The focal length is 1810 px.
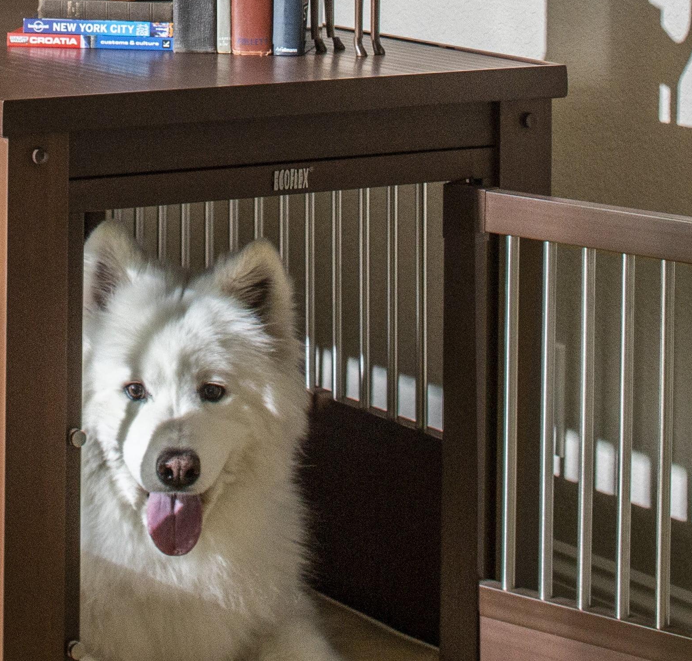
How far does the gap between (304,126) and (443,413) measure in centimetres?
35

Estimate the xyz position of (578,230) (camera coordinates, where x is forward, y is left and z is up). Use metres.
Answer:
(1.72, -0.22, 0.09)

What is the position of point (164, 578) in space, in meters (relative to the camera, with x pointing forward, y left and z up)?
(1.82, 0.18, -0.25)

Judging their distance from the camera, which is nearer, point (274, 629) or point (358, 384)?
point (274, 629)

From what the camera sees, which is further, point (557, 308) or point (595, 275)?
point (557, 308)

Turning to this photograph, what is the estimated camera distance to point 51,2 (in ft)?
6.50

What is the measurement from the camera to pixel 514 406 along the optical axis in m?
1.86

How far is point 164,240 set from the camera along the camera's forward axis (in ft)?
8.12

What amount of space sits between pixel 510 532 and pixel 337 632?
36 cm

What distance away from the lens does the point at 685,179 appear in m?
2.13

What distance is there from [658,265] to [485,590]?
18.8 inches

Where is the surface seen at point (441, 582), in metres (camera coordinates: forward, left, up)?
(1.93, -0.10, -0.27)

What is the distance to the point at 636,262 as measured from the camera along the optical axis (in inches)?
86.1

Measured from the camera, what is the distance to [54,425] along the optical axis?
5.36 feet

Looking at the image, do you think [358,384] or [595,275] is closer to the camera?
[595,275]

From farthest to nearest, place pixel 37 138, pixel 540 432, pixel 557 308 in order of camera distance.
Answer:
pixel 557 308
pixel 540 432
pixel 37 138

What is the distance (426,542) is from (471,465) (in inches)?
11.5

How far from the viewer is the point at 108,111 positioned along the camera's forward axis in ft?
5.26

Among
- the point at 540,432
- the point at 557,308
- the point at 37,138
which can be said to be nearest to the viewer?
the point at 37,138

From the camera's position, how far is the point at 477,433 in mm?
1861

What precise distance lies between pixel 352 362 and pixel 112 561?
0.72 metres

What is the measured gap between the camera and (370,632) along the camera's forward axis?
2147 mm

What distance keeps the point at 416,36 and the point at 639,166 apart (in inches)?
18.4
